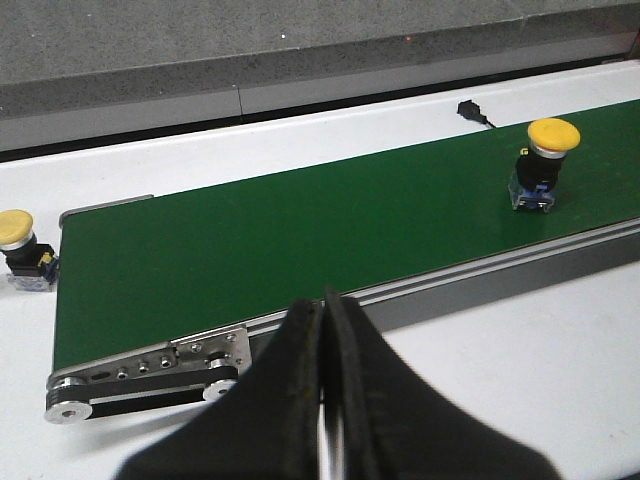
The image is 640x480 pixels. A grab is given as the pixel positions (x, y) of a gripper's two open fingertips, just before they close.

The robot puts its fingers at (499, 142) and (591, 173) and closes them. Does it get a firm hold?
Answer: Yes

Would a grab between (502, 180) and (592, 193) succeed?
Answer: No

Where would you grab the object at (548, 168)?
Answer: [[505, 149], [580, 172]]

